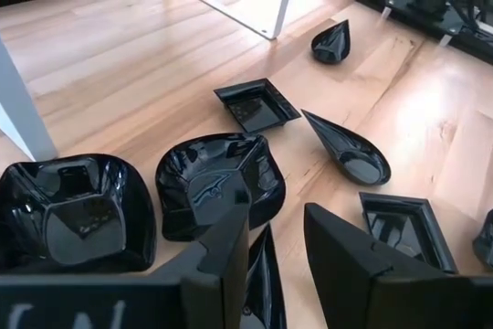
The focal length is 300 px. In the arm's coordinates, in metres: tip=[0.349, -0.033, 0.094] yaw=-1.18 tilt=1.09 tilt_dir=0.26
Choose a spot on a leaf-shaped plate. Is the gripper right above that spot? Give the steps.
Leaf-shaped plate: at (263, 273)
Spot straight below the gripper: (229, 303)
Error right in the image ≈ 0.017 m
Error up in the image ≈ 0.013 m
Image right, in the arm's axes = (cos(yaw), sin(yaw)) = (cos(-1.18), sin(-1.18)) = (0.381, -0.925)
Image up, in the arm's axes = (-sin(yaw), cos(yaw)) = (0.925, 0.381)
Move = error right × image right + error up × image up = 0.017 × (0.381, -0.925) + 0.013 × (0.925, 0.381) = (0.019, -0.011) m
Goal = tip + move = (0.349, -0.033) + (0.019, -0.011) = (0.368, -0.044) m
Length of the move = √(0.019² + (-0.011)²) = 0.022 m
Lined up (within 0.02 m)? 0.022 ≥ 0.02, so no
